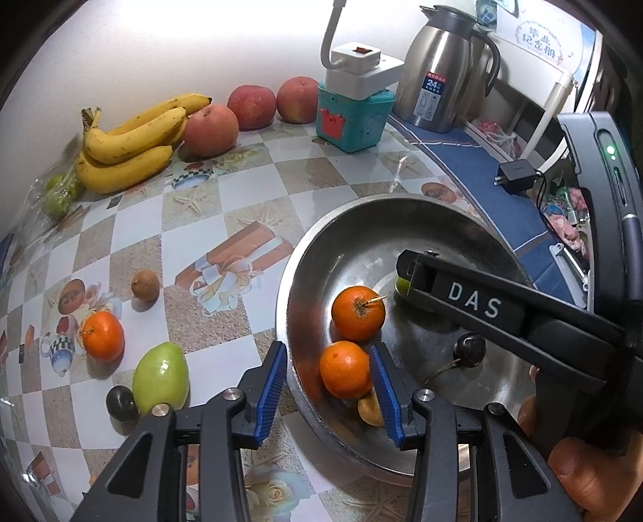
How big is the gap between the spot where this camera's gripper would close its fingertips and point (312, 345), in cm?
2.8

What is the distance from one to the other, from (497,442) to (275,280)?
17.5cm

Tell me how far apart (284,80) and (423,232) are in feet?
1.082

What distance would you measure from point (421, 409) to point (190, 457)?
156 mm

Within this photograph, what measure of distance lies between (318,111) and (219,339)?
0.289m

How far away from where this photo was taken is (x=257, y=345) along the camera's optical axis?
0.165 metres

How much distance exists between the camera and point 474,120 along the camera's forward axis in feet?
1.434

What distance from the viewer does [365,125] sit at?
9.89 inches

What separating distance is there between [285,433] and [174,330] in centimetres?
11.1

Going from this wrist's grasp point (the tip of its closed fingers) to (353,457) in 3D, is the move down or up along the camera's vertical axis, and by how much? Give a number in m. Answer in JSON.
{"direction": "down", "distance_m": 0.059}

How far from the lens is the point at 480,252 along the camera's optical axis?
0.210 m

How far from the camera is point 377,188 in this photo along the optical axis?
0.254 meters

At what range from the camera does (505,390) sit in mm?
156

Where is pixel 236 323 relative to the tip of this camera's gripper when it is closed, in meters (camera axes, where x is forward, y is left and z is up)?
(0.040, 0.065, 0.005)

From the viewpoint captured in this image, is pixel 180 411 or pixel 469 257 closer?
pixel 180 411

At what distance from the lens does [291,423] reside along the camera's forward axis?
0.142m

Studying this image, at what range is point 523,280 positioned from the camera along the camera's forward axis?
18.3 cm

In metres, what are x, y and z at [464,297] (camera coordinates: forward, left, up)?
(0.074, -0.047, -0.005)

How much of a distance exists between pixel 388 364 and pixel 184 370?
0.125 metres

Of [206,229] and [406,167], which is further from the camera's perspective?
[406,167]

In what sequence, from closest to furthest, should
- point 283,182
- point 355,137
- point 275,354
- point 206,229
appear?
point 275,354
point 206,229
point 283,182
point 355,137

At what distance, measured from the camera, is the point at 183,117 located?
226 millimetres

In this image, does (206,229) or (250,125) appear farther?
(250,125)

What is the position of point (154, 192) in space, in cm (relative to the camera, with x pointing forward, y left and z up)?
(22.3, 20.0, 10.6)

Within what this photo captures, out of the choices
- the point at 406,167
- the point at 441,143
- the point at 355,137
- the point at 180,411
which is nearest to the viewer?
the point at 180,411

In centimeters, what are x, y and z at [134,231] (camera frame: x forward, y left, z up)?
(19.5, 19.8, 5.3)

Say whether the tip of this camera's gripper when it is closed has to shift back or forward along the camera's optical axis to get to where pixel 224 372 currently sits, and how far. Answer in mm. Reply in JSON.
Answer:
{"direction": "forward", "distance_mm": 22}
